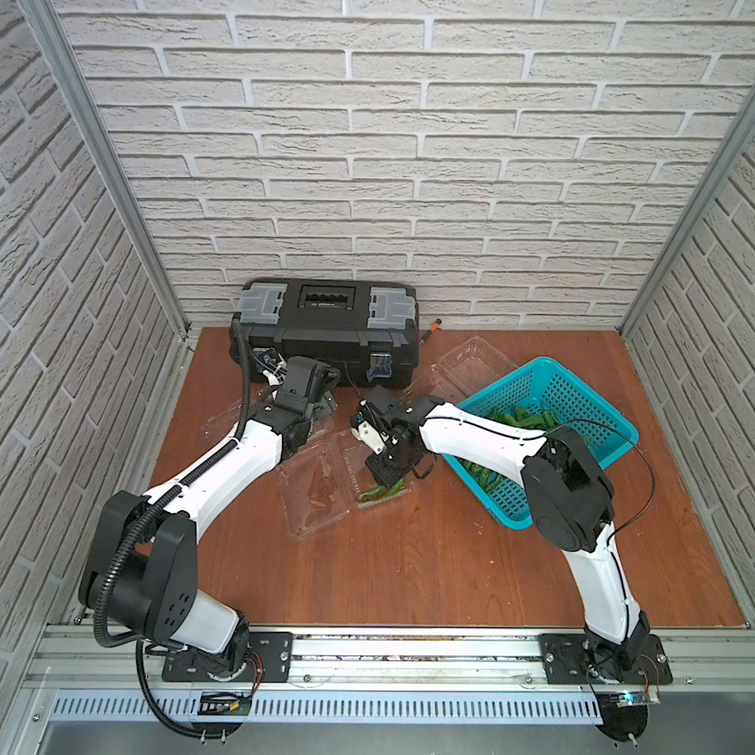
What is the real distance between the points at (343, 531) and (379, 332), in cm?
40.6
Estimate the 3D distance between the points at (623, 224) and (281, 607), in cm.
105.3
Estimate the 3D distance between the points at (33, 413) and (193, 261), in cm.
51.9
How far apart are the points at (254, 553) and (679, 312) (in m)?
1.05
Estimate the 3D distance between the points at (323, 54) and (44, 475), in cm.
83.9
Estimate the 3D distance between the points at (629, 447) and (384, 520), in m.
0.49
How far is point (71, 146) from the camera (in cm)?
82.8
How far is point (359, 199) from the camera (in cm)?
99.9
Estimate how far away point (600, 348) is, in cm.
121.1
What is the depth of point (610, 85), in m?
0.82
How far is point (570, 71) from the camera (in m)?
0.81
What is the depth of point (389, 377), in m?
1.04
